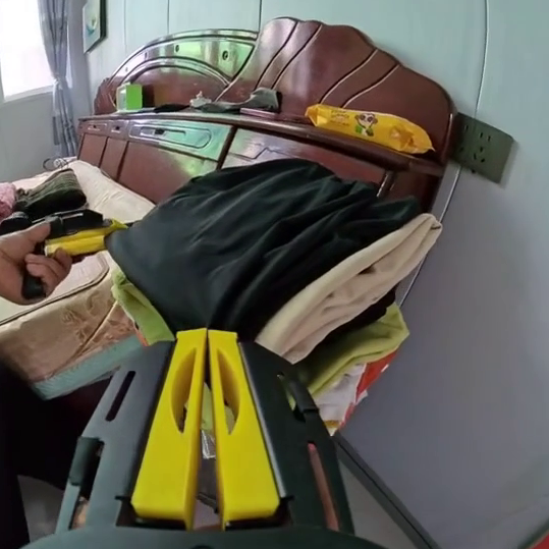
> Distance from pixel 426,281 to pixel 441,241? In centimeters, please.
About 9.8cm
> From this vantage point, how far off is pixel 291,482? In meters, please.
About 0.057m
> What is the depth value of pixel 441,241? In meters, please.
About 0.571m
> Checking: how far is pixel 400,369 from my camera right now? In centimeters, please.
About 70.5cm
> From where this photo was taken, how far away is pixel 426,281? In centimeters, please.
About 62.0cm
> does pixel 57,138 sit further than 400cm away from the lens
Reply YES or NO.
NO
